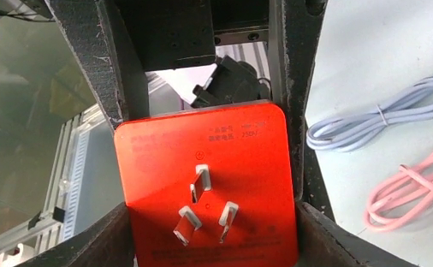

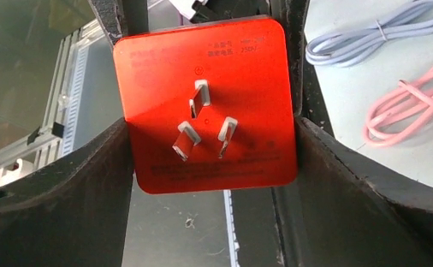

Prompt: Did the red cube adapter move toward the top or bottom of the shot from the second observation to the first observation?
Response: bottom

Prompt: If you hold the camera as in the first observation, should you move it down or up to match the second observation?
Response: down

